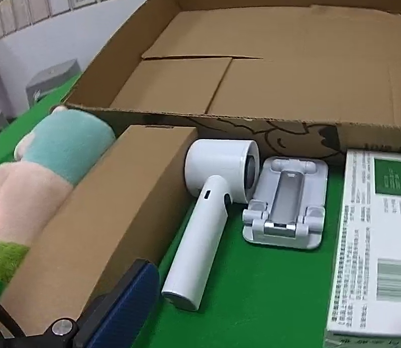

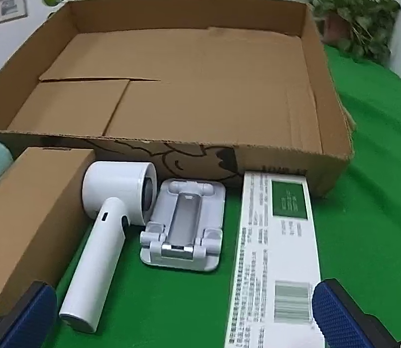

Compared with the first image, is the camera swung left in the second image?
no
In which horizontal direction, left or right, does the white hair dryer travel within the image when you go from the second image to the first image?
right
